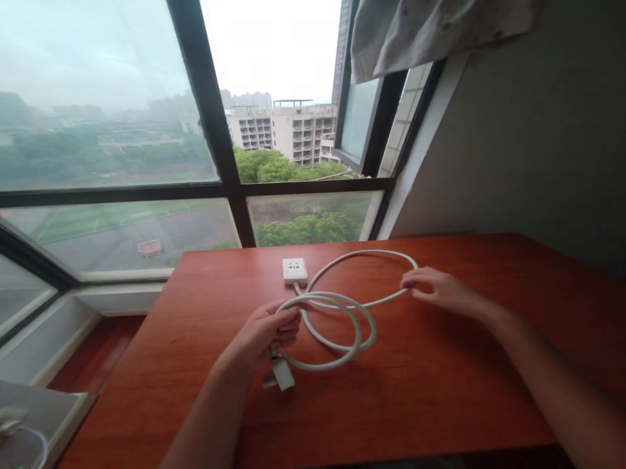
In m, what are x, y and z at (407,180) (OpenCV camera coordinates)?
(0.277, -0.216, 0.666)

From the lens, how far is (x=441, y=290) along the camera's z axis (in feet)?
1.229

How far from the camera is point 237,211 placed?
687 mm

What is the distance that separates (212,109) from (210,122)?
1.42 inches

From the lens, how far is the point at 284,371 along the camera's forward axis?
0.286m

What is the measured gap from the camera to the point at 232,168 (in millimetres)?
566

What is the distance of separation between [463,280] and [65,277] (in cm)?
153.2

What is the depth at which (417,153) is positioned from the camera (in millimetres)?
607

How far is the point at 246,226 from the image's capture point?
29.59 inches

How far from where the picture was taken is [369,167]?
2.336 ft

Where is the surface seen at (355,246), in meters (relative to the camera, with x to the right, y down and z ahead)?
(0.127, 0.049, 0.674)

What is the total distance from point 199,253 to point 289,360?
1.359ft

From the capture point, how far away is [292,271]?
0.478 meters

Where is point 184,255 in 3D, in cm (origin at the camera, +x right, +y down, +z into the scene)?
(-36.2, 8.0, 53.5)

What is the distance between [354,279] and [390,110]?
23.74 inches

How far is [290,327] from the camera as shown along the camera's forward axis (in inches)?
11.78

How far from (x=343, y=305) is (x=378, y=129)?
640mm

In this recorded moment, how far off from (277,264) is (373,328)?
12.00 inches
